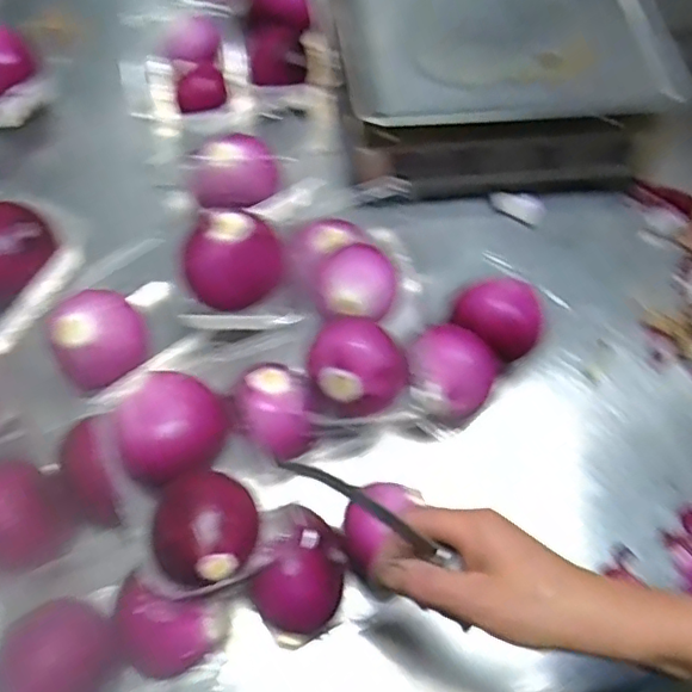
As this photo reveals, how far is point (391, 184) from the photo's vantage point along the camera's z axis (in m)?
0.691

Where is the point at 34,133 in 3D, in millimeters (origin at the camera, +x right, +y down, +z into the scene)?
(-377, -257, 769)

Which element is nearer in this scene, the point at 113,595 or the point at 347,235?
the point at 113,595

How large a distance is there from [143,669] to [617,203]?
2.120ft

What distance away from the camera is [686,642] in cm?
35.8

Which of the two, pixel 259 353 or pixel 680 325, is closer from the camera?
pixel 259 353

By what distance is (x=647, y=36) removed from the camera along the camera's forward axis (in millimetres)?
696

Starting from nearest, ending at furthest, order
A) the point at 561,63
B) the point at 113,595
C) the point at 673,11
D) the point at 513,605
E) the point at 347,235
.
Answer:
the point at 513,605 → the point at 113,595 → the point at 347,235 → the point at 561,63 → the point at 673,11

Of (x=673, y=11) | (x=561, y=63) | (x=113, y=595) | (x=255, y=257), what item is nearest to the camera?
(x=113, y=595)

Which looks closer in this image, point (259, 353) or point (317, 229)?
point (259, 353)

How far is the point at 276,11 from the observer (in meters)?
0.759

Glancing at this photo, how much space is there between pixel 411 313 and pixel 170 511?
0.827 feet

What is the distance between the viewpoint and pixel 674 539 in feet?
1.982

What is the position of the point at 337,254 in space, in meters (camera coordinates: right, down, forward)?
(-0.008, -0.080, 0.573)

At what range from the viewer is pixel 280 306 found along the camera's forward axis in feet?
1.939

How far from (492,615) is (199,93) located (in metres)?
0.619

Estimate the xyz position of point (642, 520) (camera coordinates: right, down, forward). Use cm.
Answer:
(26.2, 15.4, 61.3)

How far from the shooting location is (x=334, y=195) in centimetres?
72.5

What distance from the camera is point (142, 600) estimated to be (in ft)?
1.629

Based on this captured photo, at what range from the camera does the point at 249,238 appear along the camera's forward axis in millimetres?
552

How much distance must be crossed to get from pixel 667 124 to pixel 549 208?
13.9cm

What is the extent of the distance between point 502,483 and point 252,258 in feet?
1.023

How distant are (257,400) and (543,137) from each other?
1.379 feet
